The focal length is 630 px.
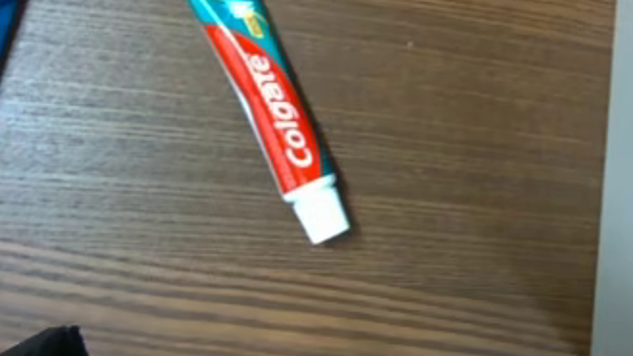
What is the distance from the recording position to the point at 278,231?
0.259 m

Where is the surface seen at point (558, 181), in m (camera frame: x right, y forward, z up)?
(0.108, 0.268, -0.002)

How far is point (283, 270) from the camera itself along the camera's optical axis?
0.259 metres

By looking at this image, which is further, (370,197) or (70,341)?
(370,197)

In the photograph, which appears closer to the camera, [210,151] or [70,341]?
[70,341]

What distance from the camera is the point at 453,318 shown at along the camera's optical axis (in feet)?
0.863

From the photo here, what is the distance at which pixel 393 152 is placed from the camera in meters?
0.264

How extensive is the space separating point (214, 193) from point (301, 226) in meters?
0.037

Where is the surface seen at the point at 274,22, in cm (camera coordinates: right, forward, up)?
(-1.7, 26.2, 6.5)

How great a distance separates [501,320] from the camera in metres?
0.264

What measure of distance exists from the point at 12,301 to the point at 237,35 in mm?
131

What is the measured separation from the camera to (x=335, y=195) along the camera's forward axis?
245mm

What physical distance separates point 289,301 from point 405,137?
82mm

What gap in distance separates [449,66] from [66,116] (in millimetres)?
157

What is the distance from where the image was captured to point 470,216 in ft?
0.869

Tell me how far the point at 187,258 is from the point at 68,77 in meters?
0.085

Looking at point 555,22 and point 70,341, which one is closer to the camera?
point 70,341

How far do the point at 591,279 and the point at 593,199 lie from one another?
0.036 meters

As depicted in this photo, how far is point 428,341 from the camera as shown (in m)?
0.262

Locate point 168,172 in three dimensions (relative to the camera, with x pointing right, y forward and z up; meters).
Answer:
(-0.058, 0.257, 0.003)

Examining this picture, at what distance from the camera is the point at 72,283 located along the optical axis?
25.4 centimetres
